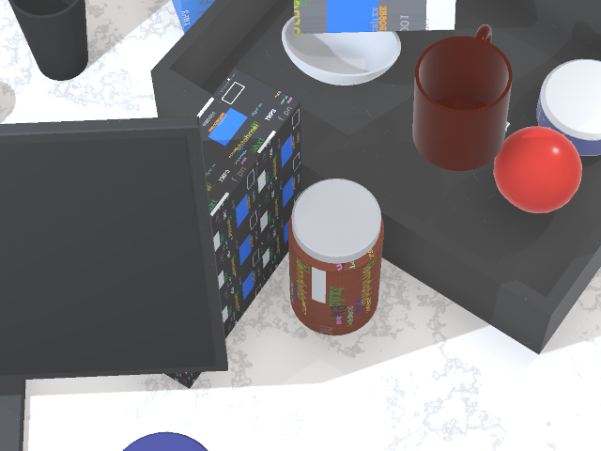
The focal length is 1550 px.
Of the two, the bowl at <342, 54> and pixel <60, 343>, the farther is the bowl at <342, 54>.
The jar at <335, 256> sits 1.17 m from the camera.
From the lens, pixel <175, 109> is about 1.36 m away.
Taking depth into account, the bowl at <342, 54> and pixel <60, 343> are 0.41 m apart.
